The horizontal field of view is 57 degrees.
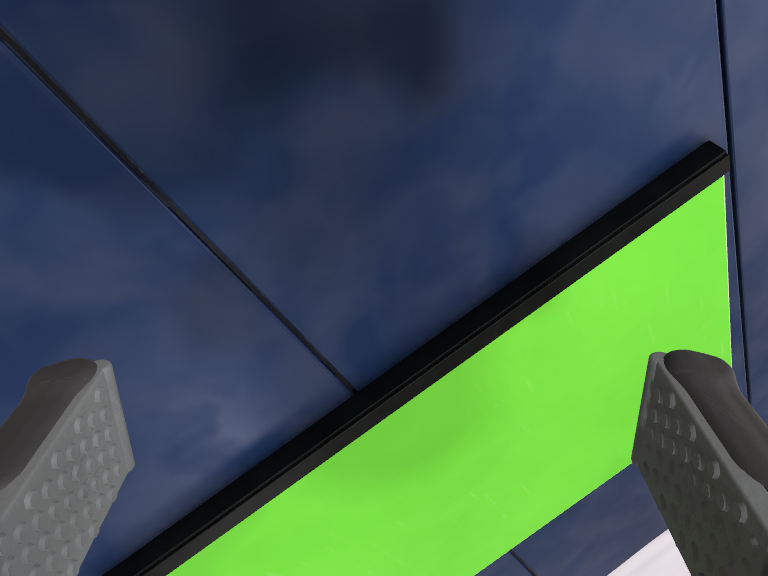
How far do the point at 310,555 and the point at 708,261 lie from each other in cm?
25.0

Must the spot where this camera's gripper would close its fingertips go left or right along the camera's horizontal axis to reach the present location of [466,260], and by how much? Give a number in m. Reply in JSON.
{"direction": "right", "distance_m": 0.035}

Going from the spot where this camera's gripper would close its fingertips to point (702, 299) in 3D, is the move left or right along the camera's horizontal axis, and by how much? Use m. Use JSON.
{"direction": "right", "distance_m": 0.170}

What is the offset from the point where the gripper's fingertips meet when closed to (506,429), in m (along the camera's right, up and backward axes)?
(0.065, -0.052, -0.238)

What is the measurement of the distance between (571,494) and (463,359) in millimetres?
212

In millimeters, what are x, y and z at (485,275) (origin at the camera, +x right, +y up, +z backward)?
(43, 5, -305)

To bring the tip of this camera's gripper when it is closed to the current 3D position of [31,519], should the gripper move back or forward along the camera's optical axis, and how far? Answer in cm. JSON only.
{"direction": "back", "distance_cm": 3.2}

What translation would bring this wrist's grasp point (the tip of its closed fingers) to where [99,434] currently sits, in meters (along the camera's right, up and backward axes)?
(-0.048, -0.003, 0.012)

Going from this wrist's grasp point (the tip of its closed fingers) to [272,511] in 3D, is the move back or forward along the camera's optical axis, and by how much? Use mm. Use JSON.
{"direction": "forward", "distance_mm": 187}

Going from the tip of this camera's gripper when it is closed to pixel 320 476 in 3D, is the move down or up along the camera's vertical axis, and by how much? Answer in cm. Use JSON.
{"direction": "down", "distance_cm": 6.3}

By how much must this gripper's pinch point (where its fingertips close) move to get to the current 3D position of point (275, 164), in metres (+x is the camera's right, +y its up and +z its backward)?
(-0.034, 0.062, -0.093)

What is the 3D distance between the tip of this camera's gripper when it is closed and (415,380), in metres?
0.174

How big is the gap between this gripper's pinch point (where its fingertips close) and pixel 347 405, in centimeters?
18.0

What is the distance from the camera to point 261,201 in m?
0.234

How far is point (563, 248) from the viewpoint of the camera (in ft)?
1.021

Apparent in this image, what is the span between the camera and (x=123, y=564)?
0.314 metres

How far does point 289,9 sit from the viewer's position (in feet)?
0.653

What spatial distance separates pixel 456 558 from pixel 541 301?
22.0 cm

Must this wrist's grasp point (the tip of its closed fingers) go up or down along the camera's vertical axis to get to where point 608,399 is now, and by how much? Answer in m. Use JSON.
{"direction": "down", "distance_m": 0.041}

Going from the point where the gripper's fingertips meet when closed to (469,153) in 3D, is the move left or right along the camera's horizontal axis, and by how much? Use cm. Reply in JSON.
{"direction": "right", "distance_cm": 3.2}
